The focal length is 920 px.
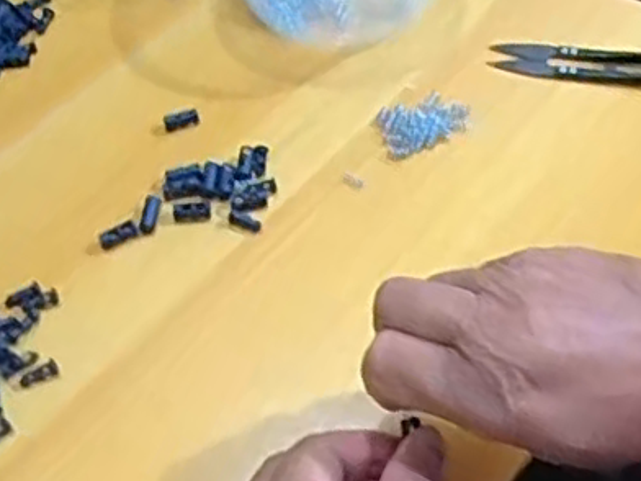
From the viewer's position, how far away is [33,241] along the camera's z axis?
0.441 meters

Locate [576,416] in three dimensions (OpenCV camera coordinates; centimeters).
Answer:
(7.9, 5.4, 28.5)

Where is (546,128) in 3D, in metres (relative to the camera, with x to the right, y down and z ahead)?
(0.117, -0.058, 0.471)

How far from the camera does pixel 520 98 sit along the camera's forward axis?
47.9cm

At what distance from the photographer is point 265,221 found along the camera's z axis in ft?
1.462

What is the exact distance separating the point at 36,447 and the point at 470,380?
7.60 inches

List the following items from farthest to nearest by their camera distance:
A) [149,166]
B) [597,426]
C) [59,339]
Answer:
[149,166]
[59,339]
[597,426]

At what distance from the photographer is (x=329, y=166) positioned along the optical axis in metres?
0.458

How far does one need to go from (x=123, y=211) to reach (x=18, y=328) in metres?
0.075

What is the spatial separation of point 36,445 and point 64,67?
8.74 inches

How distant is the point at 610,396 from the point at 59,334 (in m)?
0.243

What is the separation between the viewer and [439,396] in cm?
29.5

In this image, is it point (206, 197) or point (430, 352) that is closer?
point (430, 352)

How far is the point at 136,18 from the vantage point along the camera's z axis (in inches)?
20.65

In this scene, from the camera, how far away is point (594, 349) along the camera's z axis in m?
0.290

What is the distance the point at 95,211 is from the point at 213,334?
0.093 meters

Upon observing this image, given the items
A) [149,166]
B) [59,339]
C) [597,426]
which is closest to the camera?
[597,426]

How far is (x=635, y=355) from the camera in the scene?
0.290 m

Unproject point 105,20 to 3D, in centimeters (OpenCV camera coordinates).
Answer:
(-12.4, -12.7, 52.7)

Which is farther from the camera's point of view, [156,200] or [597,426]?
[156,200]

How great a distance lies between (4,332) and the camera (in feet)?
1.351

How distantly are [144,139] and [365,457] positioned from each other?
0.222m
